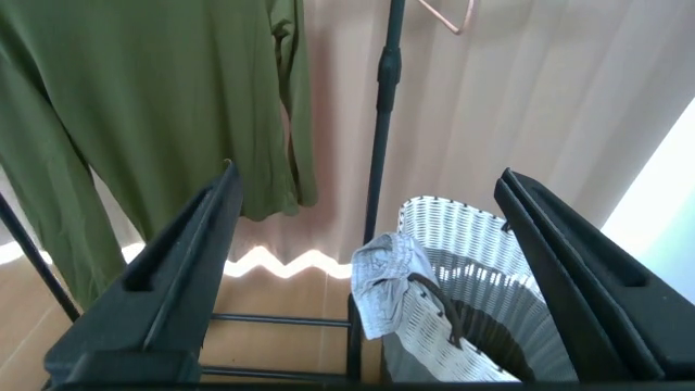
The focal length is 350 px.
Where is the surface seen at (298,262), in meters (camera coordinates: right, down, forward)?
(-0.161, 0.213, 1.149)

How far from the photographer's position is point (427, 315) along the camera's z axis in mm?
584

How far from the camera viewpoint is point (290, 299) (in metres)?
1.06

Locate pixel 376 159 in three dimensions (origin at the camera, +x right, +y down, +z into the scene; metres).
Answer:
(0.048, -0.063, 0.586)

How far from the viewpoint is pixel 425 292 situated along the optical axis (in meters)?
0.58

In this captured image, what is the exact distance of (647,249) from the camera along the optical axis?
0.94 meters

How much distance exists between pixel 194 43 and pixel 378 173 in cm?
33.8

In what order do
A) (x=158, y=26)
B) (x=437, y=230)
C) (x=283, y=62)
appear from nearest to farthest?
(x=158, y=26), (x=283, y=62), (x=437, y=230)

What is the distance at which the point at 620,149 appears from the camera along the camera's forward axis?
0.93m

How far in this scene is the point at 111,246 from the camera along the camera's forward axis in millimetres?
534

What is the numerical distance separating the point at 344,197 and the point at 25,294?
0.97m

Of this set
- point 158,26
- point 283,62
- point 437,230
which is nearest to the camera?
point 158,26

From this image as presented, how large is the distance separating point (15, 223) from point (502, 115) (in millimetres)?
1089

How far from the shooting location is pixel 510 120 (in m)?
0.87

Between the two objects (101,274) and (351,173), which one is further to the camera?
(351,173)

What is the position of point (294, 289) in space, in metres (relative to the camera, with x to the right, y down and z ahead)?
(-0.162, 0.285, 1.085)

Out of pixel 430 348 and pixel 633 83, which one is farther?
pixel 633 83

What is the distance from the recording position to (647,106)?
84.7 centimetres

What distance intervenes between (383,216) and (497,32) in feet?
1.82

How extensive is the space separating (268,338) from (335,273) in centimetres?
28.5

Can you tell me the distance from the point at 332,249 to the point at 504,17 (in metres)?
0.77

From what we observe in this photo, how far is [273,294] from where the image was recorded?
1.06m

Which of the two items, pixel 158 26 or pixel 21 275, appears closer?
pixel 158 26
